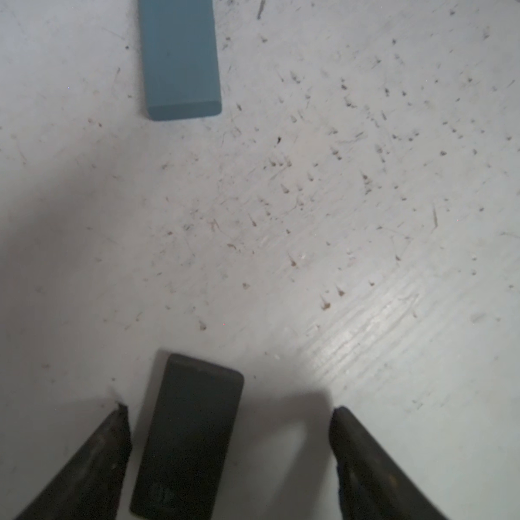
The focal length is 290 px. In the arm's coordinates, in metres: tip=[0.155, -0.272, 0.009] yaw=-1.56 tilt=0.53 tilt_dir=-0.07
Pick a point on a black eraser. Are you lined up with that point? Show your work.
Black eraser: pixel (187, 439)
Where the gripper would land: (227, 421)
Gap right in the image ≈ -0.012 m
Gap up in the image ≈ -0.002 m
Image right, in the arm's axes = (cos(yaw), sin(yaw)) = (cos(-1.56), sin(-1.56)) = (0.011, -1.000)
Image up, in the arm's axes = (-sin(yaw), cos(yaw)) = (1.000, 0.011)
Move = gap right × image right + gap up × image up = -0.012 × (0.011, -1.000) + (-0.002) × (1.000, 0.011) = (-0.002, 0.012) m
Target = tip + move = (0.155, -0.272) + (-0.002, 0.012) = (0.153, -0.260) m
Length of the move = √((-0.002)² + 0.012²) = 0.012 m
Lined up (within 0.02 m)? 0.012 < 0.02, so yes
